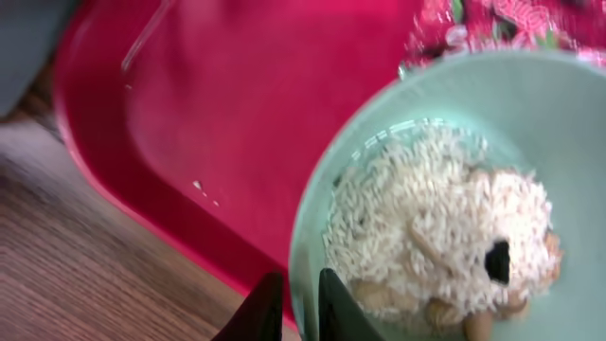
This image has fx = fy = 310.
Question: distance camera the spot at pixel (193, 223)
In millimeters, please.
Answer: 125mm

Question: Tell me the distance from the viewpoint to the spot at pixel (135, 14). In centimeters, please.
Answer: 11.4cm

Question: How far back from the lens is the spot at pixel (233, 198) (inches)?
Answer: 5.1in

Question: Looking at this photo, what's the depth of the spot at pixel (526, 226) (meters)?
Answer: 0.112m

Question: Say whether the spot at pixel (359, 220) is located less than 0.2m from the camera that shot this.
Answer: yes

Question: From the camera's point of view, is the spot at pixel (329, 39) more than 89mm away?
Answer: yes

